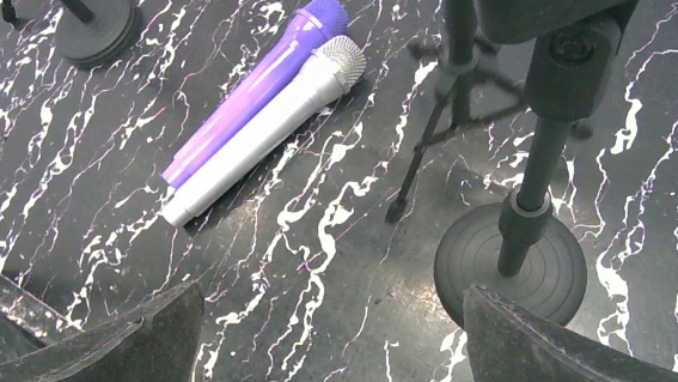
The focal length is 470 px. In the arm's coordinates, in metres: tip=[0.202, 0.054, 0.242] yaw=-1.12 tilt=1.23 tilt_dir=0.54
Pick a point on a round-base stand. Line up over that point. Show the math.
Round-base stand: at (548, 286)
Going straight down, the gripper lands at: (410, 358)
Error right in the picture ≈ 0.104 m
Error up in the picture ≈ 0.047 m
Picture right, in the arm's axes = (cos(yaw), sin(yaw)) = (cos(-1.12), sin(-1.12)) = (0.436, -0.900)
Picture up, in the arm's axes = (-sin(yaw), cos(yaw)) = (0.900, 0.436)
Move = error right × picture right + error up × picture up = 0.104 × (0.436, -0.900) + 0.047 × (0.900, 0.436) = (0.088, -0.073) m
Target = tip + move = (0.202, 0.054) + (0.088, -0.073) = (0.290, -0.019) m
Length of the move = √(0.088² + (-0.073)²) = 0.114 m
Lined up to begin with (within 0.02 m)? 0.114 ≥ 0.02, so no
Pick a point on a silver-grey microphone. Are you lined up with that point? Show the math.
Silver-grey microphone: at (336, 65)
Going straight down, the gripper lands at: (410, 358)
Error right in the picture ≈ -0.045 m
Error up in the picture ≈ 0.246 m
Picture right, in the arm's axes = (cos(yaw), sin(yaw)) = (cos(-1.12), sin(-1.12)) = (0.436, -0.900)
Picture up, in the arm's axes = (-sin(yaw), cos(yaw)) = (0.900, 0.436)
Move = error right × picture right + error up × picture up = -0.045 × (0.436, -0.900) + 0.246 × (0.900, 0.436) = (0.202, 0.148) m
Target = tip + move = (0.202, 0.054) + (0.202, 0.148) = (0.404, 0.202) m
Length of the move = √(0.202² + 0.148²) = 0.250 m
Lined up (within 0.02 m)? 0.250 ≥ 0.02, so no
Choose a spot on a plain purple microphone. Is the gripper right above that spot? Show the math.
Plain purple microphone: at (319, 22)
Going straight down, the gripper lands at: (410, 358)
Error right in the picture ≈ -0.062 m
Error up in the picture ≈ 0.298 m
Picture right, in the arm's axes = (cos(yaw), sin(yaw)) = (cos(-1.12), sin(-1.12)) = (0.436, -0.900)
Picture up, in the arm's axes = (-sin(yaw), cos(yaw)) = (0.900, 0.436)
Move = error right × picture right + error up × picture up = -0.062 × (0.436, -0.900) + 0.298 × (0.900, 0.436) = (0.241, 0.186) m
Target = tip + move = (0.202, 0.054) + (0.241, 0.186) = (0.443, 0.240) m
Length of the move = √(0.241² + 0.186²) = 0.304 m
Lined up (within 0.02 m)? 0.304 ≥ 0.02, so no
